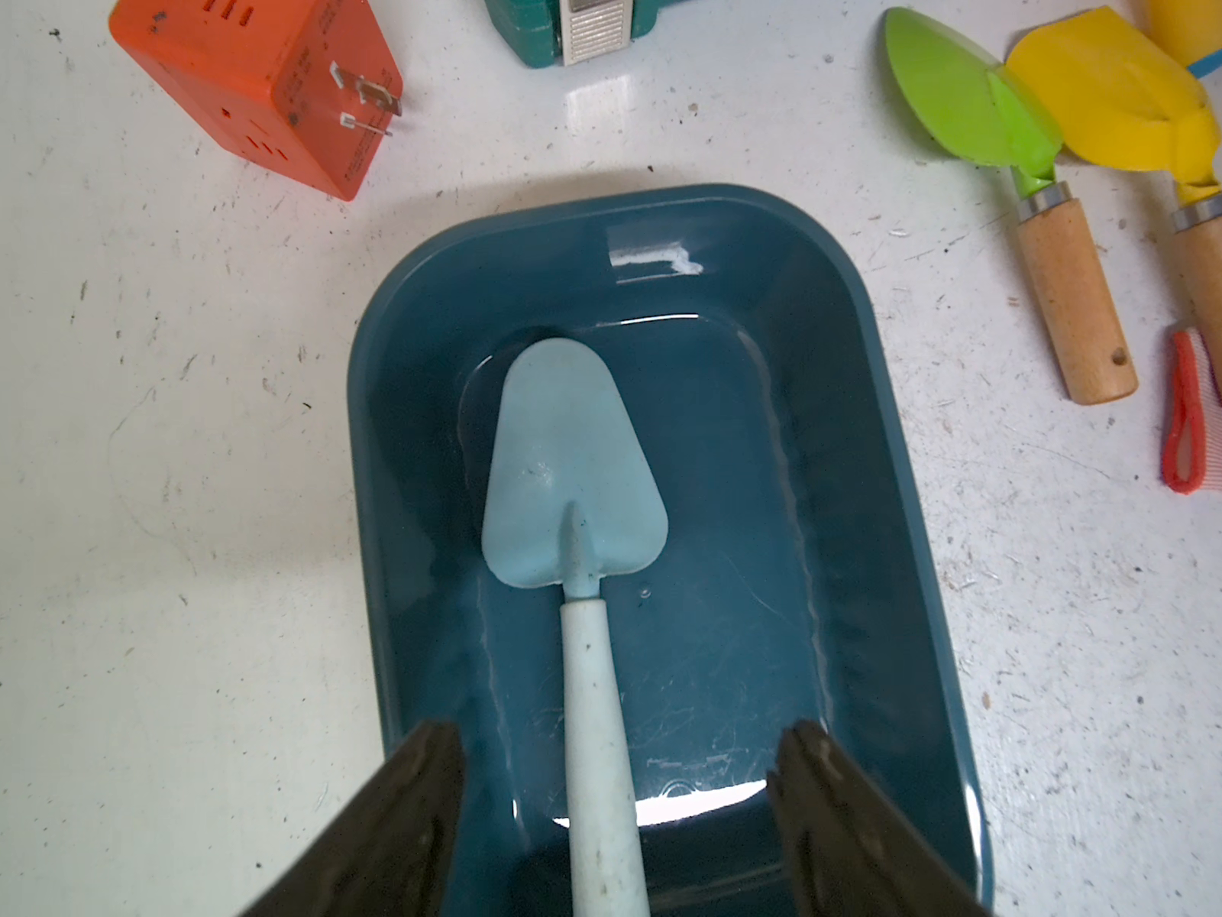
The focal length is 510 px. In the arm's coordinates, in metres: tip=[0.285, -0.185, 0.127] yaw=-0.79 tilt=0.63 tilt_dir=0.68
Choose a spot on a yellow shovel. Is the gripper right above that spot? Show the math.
Yellow shovel: pixel (1129, 106)
Going straight down, the gripper lands at: (601, 642)
Gap right in the image ≈ 0.232 m
Gap up in the image ≈ 0.211 m
Image right, in the arm's axes = (cos(yaw), sin(yaw)) = (cos(-0.79), sin(-0.79)) = (0.704, -0.710)
Image up, in the arm's axes = (-sin(yaw), cos(yaw)) = (0.710, 0.704)
Move = gap right × image right + gap up × image up = 0.232 × (0.704, -0.710) + 0.211 × (0.710, 0.704) = (0.313, -0.016) m
New position = tip + move = (0.285, -0.185) + (0.313, -0.016) = (0.598, -0.201) m
Distance to move = √(0.313² + (-0.016)²) = 0.313 m
Lined up (within 0.02 m)? 0.313 ≥ 0.02, so no
